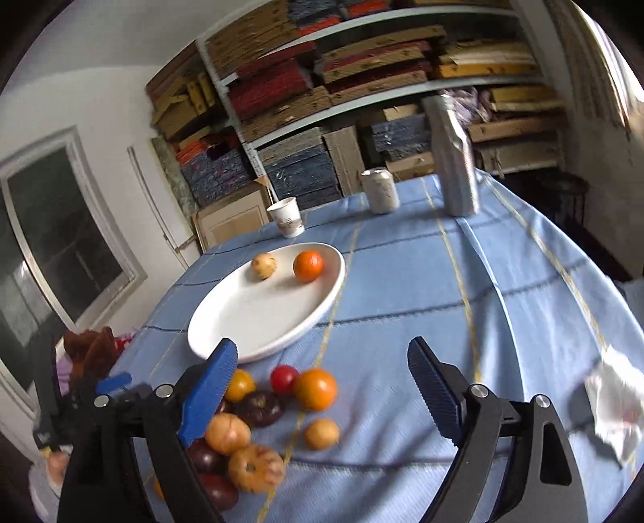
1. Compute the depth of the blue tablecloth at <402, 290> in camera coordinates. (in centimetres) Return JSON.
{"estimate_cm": 29.2}
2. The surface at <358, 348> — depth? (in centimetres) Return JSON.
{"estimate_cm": 24.7}
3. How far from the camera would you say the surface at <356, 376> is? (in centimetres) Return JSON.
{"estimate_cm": 21.8}
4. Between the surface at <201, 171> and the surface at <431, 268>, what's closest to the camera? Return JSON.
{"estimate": "surface at <431, 268>"}
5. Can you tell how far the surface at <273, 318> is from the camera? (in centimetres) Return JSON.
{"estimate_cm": 33.5}
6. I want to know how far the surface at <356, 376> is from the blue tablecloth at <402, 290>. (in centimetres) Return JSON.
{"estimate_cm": 12.5}
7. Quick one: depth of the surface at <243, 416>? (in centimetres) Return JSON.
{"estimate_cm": 19.3}
